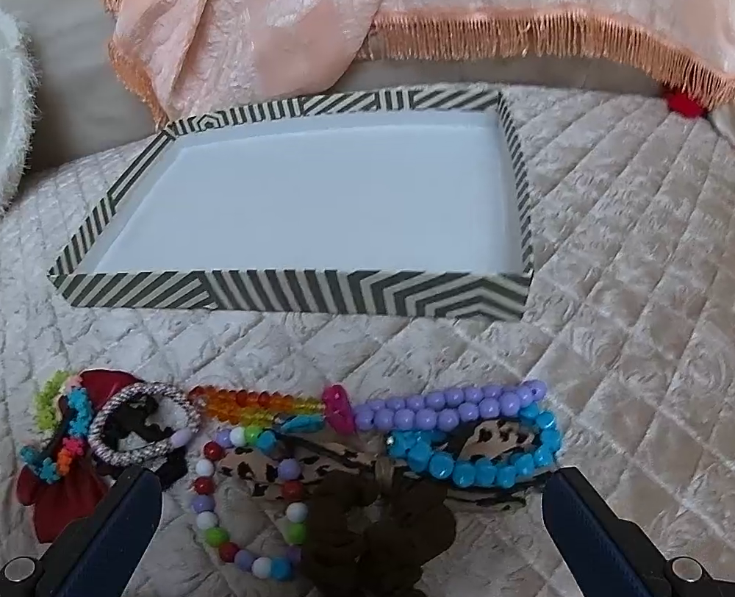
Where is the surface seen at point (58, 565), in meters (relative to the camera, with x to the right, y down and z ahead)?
(-0.056, 0.047, 0.057)

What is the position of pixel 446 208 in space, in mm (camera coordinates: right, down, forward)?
(55, -63, 308)

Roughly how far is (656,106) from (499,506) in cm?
50.7

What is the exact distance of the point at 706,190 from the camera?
0.306 m

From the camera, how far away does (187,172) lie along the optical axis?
1.332ft

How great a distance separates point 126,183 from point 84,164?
265mm

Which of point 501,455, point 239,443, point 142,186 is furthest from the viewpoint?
point 142,186

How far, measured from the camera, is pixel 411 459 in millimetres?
163

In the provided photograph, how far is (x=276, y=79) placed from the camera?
45.6cm

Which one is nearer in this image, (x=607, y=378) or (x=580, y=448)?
(x=580, y=448)

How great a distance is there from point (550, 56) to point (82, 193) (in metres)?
0.557

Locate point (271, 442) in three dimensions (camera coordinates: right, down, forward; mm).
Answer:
(-41, 62, 185)

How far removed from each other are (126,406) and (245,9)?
0.434m

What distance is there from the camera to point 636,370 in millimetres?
206

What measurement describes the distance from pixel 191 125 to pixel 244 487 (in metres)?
0.379

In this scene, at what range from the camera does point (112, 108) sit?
1.759 ft

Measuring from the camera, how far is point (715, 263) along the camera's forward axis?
248 millimetres

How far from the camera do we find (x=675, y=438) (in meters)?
0.176

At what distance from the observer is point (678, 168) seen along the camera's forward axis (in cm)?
32.5

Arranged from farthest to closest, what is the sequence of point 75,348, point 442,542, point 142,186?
point 142,186
point 75,348
point 442,542

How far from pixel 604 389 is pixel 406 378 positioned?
10.2 centimetres

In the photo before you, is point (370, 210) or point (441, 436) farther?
point (370, 210)

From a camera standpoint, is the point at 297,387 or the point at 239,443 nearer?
the point at 239,443
